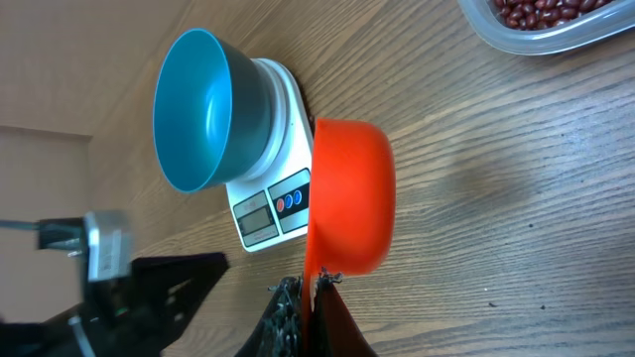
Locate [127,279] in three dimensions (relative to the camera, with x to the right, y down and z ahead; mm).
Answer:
(-147, 80, 250)

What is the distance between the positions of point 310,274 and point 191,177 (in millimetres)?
313

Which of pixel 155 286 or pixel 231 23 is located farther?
pixel 231 23

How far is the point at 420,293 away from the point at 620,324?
123mm

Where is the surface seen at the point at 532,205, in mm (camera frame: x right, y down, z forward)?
(149, 20, 219)

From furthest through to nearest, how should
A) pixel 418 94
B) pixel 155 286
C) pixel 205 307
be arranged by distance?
pixel 205 307, pixel 418 94, pixel 155 286

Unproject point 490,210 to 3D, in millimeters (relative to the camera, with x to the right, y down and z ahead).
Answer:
(129, 25, 236)

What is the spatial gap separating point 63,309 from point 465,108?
1022 mm

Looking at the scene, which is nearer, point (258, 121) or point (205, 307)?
point (258, 121)

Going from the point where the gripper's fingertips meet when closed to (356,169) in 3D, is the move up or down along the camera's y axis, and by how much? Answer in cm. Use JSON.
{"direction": "up", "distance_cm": 3.7}

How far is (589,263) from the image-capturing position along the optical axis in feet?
0.652

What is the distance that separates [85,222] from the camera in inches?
8.96

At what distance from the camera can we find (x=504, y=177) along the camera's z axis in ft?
0.756

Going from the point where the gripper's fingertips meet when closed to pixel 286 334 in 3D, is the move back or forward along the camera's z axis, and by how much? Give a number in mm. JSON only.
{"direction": "back", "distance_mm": 33}

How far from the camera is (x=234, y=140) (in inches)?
11.31

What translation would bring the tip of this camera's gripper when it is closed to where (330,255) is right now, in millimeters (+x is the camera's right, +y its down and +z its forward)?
(5, -9, 11)

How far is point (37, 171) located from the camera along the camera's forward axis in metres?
0.828

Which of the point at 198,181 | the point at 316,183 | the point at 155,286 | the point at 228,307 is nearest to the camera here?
the point at 316,183

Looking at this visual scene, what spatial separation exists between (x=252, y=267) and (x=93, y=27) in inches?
19.94

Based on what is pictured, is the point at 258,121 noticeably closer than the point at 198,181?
Yes

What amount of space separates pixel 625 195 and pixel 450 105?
0.122 meters

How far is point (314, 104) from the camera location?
1.152 ft

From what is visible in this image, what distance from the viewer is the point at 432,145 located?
266 mm

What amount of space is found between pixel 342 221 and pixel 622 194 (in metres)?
0.194

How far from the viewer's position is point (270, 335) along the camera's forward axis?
0.200 ft

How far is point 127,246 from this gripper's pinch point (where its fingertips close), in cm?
19.2

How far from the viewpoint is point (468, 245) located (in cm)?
24.6
